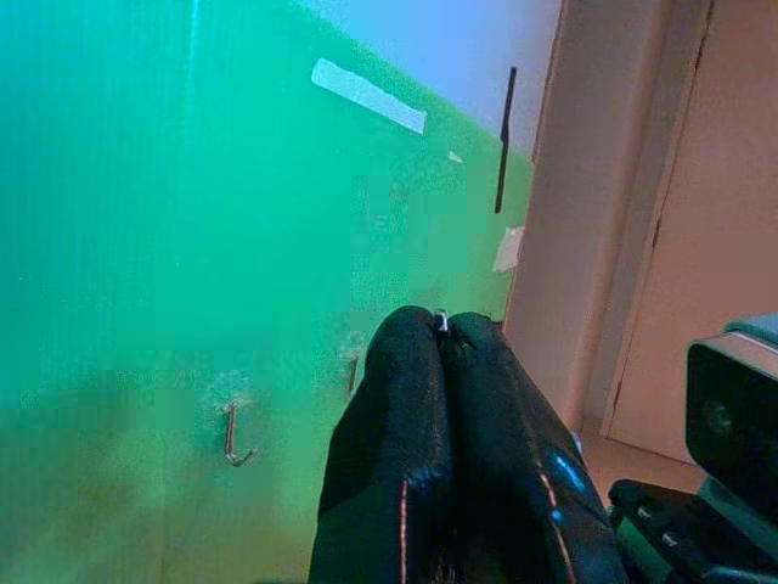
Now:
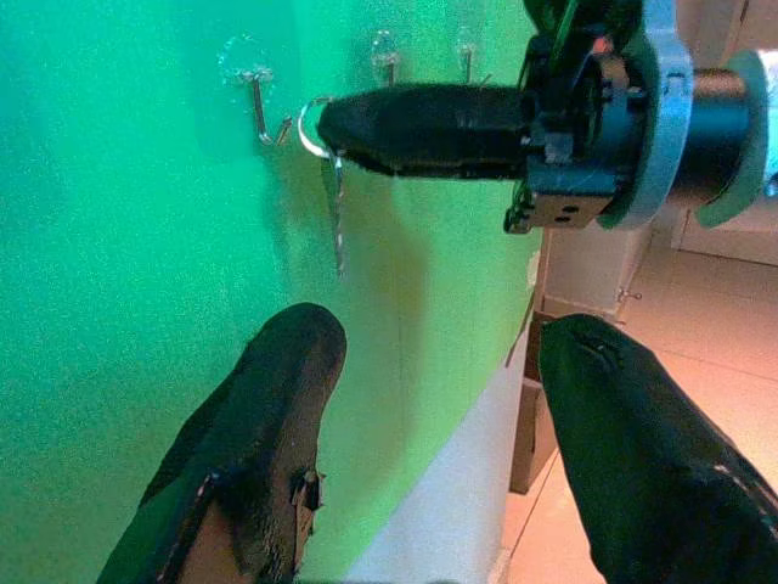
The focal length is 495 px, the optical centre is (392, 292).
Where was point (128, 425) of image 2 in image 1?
out of view
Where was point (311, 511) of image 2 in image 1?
on the gripper
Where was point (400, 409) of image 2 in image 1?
out of view
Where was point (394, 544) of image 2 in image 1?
out of view
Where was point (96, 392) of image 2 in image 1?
out of view
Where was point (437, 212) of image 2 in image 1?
hidden
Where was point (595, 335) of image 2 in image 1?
on the gripper
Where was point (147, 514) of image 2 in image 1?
on the gripper
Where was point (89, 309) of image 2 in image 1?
out of view
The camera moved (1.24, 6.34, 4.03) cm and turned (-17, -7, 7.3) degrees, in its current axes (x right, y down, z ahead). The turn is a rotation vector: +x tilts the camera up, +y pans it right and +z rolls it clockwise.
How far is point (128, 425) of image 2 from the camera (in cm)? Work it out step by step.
Match in image 1: out of view, so can't triangulate
Estimated depth ≈ 15.8 cm
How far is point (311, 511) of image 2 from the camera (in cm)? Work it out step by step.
Match in image 1: it moves with the camera, so can't triangulate
Estimated depth ≈ 8.2 cm
